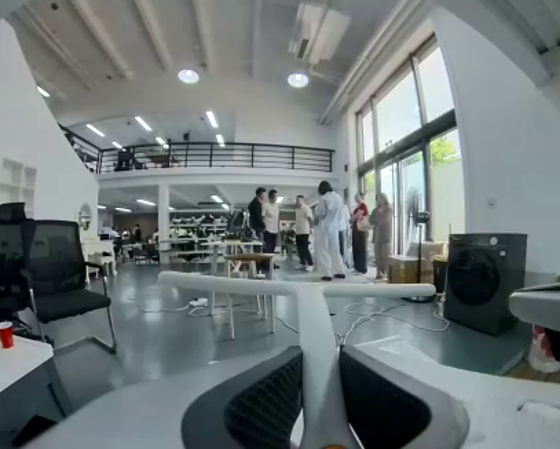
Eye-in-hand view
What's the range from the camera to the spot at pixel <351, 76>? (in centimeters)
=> 422.3 cm
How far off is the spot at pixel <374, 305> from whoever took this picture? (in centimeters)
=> 209.8 cm
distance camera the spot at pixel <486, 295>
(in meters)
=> 1.108 m
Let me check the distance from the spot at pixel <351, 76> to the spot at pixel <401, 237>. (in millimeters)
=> 3917 mm
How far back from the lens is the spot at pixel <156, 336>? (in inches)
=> 61.7 in
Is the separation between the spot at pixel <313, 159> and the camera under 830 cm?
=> yes
